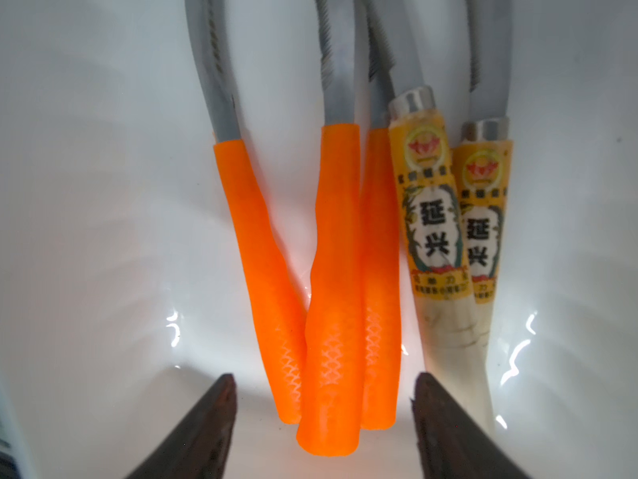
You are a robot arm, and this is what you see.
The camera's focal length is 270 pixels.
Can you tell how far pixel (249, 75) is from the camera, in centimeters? Its depth is about 12 cm.
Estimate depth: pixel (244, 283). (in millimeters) Depth: 151 mm.
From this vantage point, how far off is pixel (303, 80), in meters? I'd estimate 0.12 m.
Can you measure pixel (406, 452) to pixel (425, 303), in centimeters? 11 cm or so.
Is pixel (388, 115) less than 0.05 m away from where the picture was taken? Nope.
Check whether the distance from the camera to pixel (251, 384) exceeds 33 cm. Nope.
